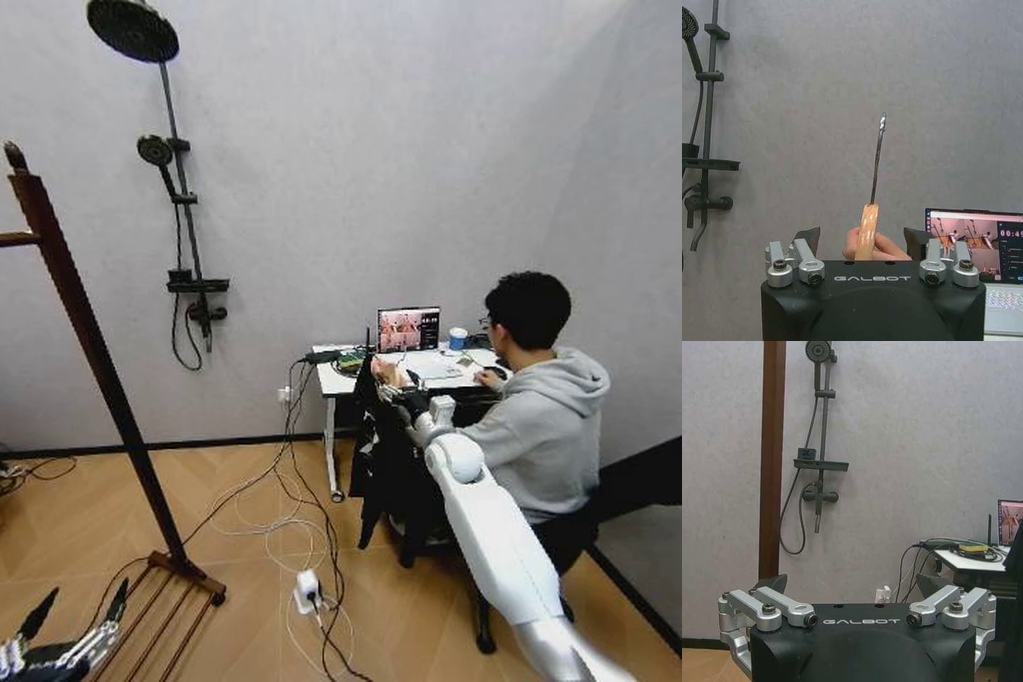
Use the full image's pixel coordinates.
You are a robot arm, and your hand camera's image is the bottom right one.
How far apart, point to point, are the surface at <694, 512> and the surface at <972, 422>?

5.2 feet.

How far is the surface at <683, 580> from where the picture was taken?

5.1 feet.

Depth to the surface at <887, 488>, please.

5.1 feet.

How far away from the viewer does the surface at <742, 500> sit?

5.0 feet.

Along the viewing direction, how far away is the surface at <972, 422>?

5.0 feet.

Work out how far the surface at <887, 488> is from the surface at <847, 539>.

1.2 feet.

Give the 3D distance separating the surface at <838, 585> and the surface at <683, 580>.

2.9 feet.

